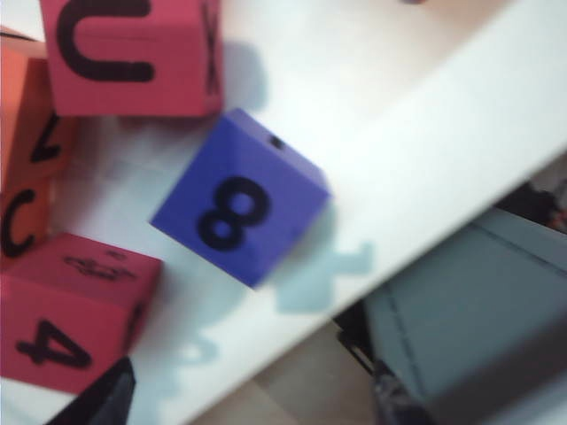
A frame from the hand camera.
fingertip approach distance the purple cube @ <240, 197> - 7 centimeters
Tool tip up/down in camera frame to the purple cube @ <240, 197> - up
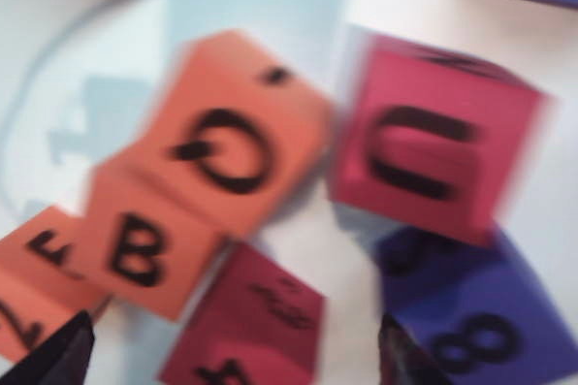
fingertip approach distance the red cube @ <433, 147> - 5 centimeters
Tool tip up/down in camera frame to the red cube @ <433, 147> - up
